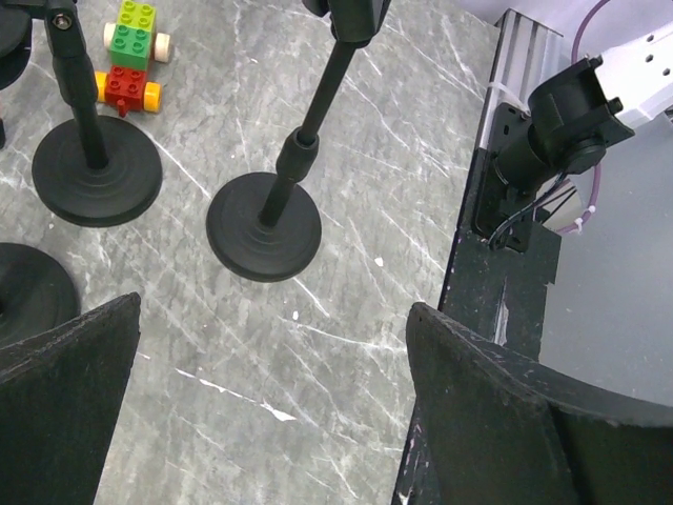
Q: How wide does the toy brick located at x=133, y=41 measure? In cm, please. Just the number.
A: 3.3
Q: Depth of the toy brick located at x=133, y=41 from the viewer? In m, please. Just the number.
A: 0.420
